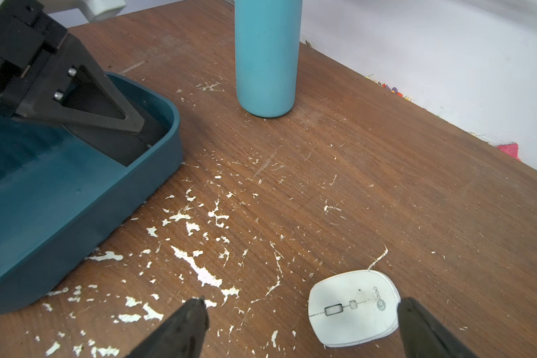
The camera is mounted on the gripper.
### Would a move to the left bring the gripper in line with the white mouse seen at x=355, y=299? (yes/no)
No

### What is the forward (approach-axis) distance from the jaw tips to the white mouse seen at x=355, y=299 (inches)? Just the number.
3.4

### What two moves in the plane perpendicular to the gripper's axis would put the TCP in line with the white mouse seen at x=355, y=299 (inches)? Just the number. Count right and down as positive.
(2.2, 4.0)

